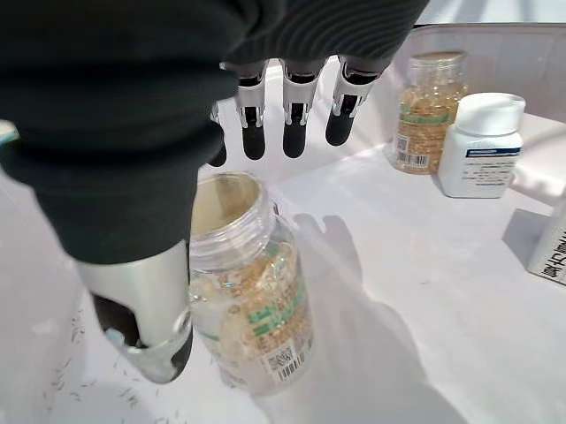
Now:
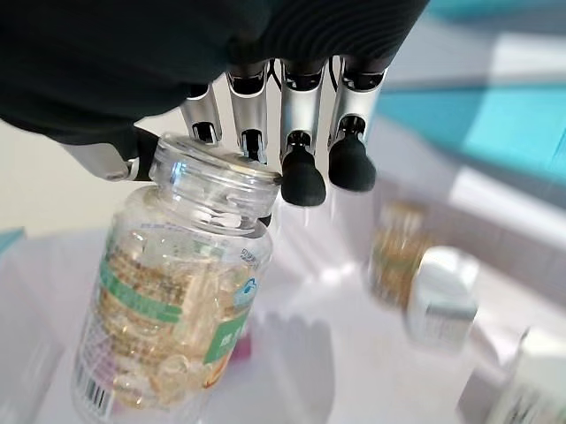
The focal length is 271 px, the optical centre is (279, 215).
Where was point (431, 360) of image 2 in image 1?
[468, 211]
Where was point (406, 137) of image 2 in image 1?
out of view
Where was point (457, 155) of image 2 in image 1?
out of view
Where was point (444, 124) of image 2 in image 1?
out of view
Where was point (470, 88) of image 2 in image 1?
out of view
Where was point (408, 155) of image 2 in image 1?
out of view
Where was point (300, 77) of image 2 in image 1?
on the gripper
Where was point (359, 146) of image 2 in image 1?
on the gripper
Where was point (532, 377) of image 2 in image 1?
out of view
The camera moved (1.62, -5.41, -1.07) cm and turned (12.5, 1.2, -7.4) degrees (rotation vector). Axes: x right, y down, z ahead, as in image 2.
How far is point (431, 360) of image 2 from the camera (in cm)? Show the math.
Same point in image 1: (468, 211)
Lens distortion: small
Without the rotation = (468, 211) rotated by (-12.5, -1.2, 7.4) degrees = (460, 295)
Shift in y = 295 - 360 = -65 px
Pixels from centre = 295 - 215 = 80 px
Depth = (focal length · move down - pixels from centre · move ahead) / shift = (271 · (-5.41) - 80 · (-1.07)) / (-65) = (-1466.11 - (-85.6)) / (-65) = -1380.51 / (-65) = 21.2 cm
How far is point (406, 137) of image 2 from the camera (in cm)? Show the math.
Same point in image 1: out of view, so can't triangulate
Depth by eye ≈ 23.7 cm
